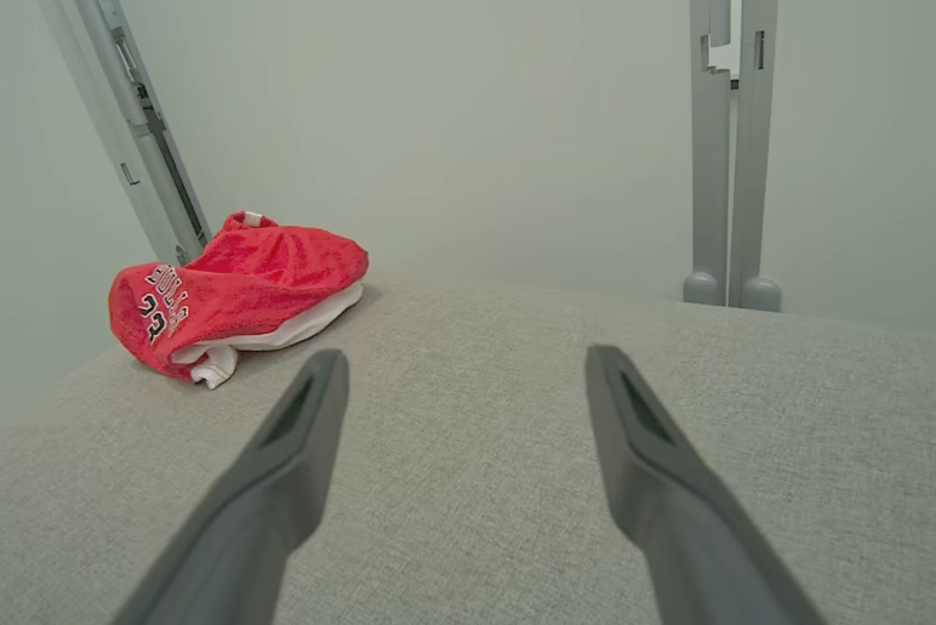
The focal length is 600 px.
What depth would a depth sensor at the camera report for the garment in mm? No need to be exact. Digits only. 438
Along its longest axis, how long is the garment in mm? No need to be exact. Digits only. 205
